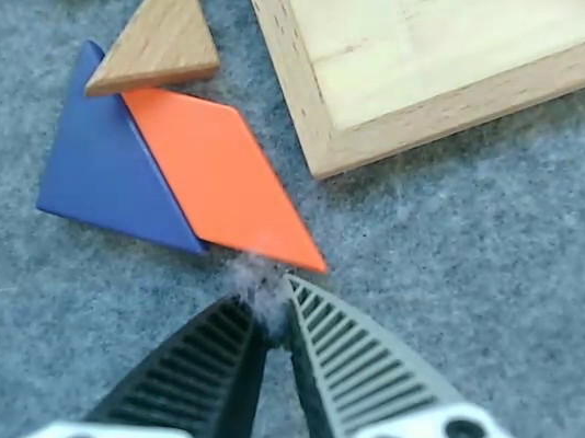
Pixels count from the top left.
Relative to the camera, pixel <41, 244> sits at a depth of 143 millimeters.
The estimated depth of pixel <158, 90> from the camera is 130 millimeters.
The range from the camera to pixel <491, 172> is 128 millimeters.
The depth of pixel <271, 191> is 126 millimeters.
